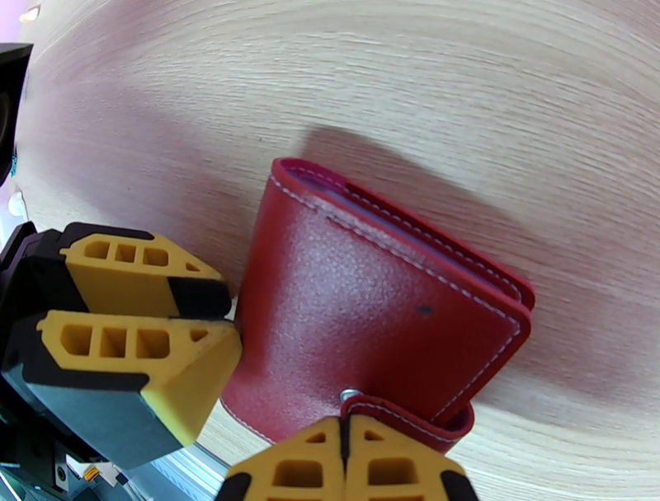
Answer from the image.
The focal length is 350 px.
Operator: How much further along its pointing direction must the tool tip go to reach the level of the card holder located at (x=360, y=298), in metres?
Robot: 0.008
Operator: Tell me the sideways distance I'd have to cover to line up with the card holder. Give it in metres. Use signs: + is left.
Robot: -0.002
Operator: What vertical jog, in the tool frame, puts the fingertips in line with the card holder, in metres? Positive means up.
Robot: 0.041
